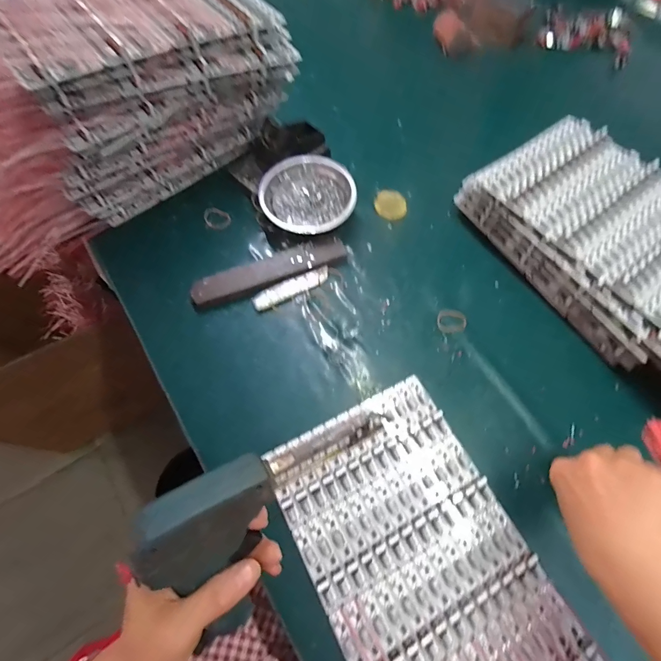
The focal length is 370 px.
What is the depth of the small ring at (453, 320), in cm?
44.8
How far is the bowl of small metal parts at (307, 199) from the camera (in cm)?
49.4
